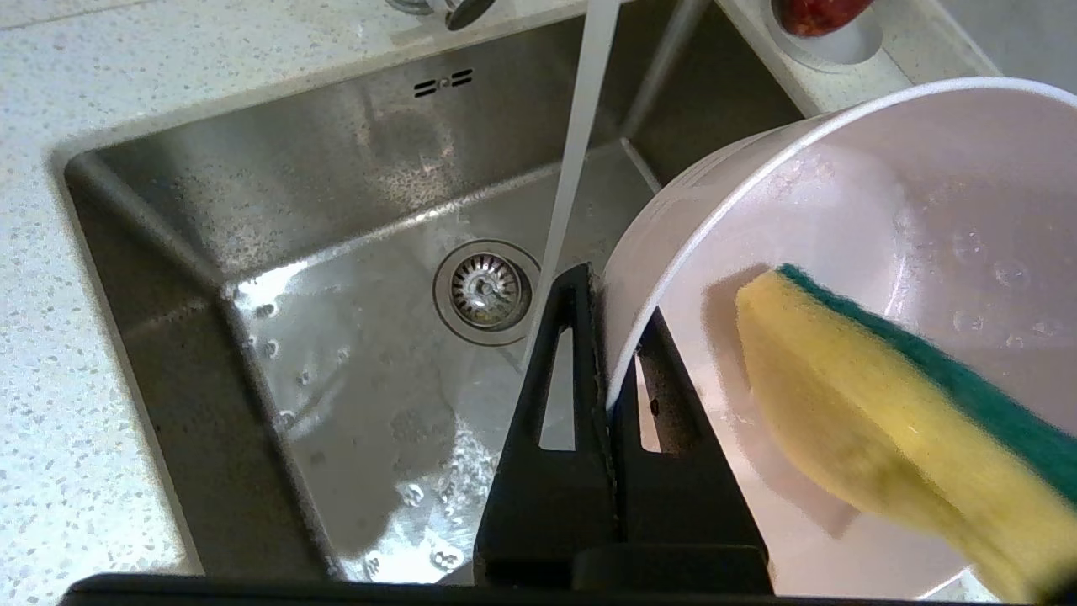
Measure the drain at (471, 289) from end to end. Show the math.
True size ≈ 10.0 cm
Edge pixels: (434, 282), (531, 300)
Size in the image = sqrt((531 - 434)^2 + (300 - 282)^2) = 99 px
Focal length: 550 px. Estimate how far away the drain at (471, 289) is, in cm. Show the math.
Distance = focal length * true size / size in the image = 550 * 10.0 / 99 = 55.6 cm
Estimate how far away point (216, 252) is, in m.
0.463
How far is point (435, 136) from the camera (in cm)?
48.2
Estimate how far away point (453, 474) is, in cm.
49.4
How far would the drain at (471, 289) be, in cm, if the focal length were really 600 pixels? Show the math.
Distance = focal length * true size / size in the image = 600 * 10.0 / 99 = 60.6 cm
